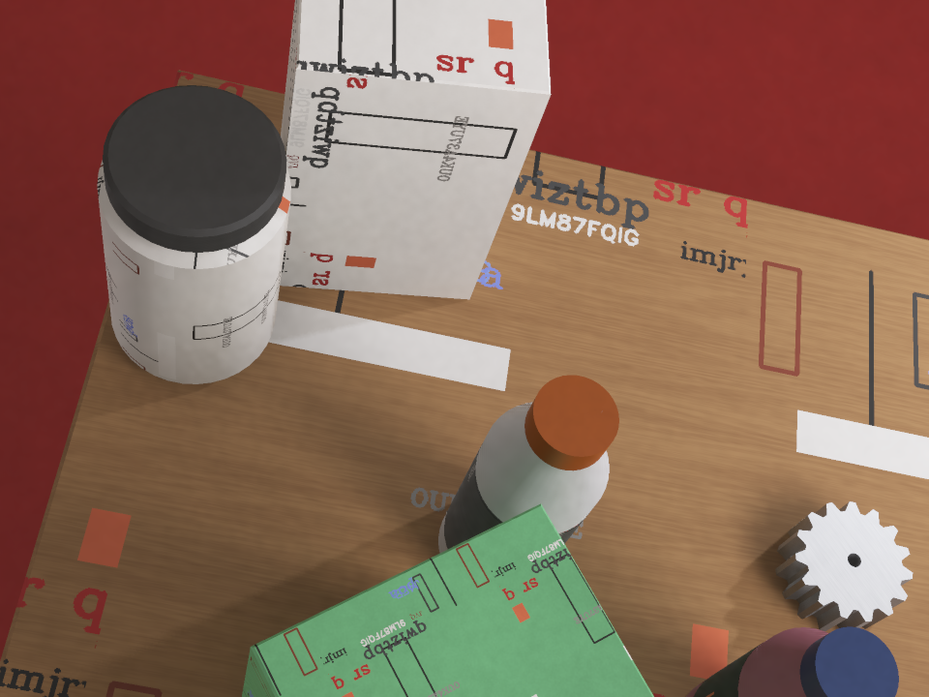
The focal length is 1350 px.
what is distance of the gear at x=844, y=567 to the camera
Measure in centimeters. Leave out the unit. 57.9
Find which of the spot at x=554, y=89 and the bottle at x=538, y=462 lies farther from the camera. spot at x=554, y=89
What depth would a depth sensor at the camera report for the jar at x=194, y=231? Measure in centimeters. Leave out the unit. 47.4
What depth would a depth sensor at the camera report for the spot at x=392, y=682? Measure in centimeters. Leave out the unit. 38.2
